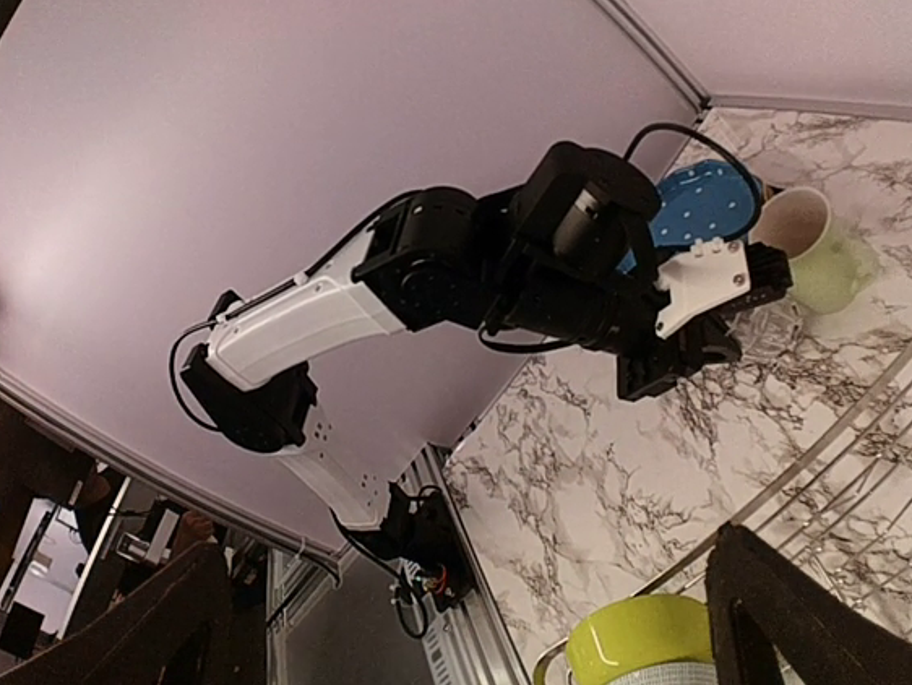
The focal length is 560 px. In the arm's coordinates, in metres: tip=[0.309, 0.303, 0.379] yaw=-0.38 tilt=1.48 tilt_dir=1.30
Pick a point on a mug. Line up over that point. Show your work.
Mug: at (831, 262)
Spot straight below the gripper: (882, 680)
Offset right in the image: about 0.125 m (measured parallel to the ground, though from here the point appears left of the landing spot)
Offset up in the image: about 0.288 m
Image right, in the arm's axes = (cos(yaw), sin(yaw)) = (cos(-0.38), sin(-0.38)) = (0.929, -0.371)
Image up, in the arm's axes = (-sin(yaw), cos(yaw)) = (0.371, 0.929)
Move = offset right * image right + offset up * image up = 0.125 * (0.929, -0.371) + 0.288 * (0.371, 0.929) = (0.223, 0.221) m
Goal = tip + move = (0.309, 0.303) + (0.223, 0.221) = (0.532, 0.524) m
Length of the move = sqrt(0.223^2 + 0.221^2) = 0.314 m
Lined up before the move (within 0.02 m)? 0.314 >= 0.02, so no
